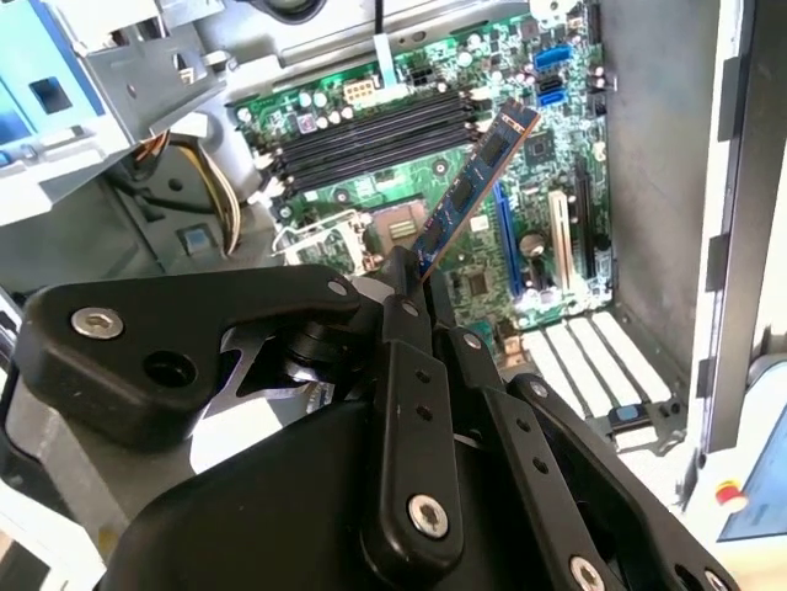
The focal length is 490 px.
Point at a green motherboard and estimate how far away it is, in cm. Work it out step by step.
Location: (529, 265)
Endpoints: (412, 52), (508, 363)
Apparent size = √((508 − 412)² + (363 − 52)²) = 325 px
Real size ≈ 25.0 cm
Distance = focal length × real size ÷ apparent size = 490 × 25.0 ÷ 325 = 37.7 cm
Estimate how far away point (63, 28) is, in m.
0.168
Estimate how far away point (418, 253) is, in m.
0.153
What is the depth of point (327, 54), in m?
0.316
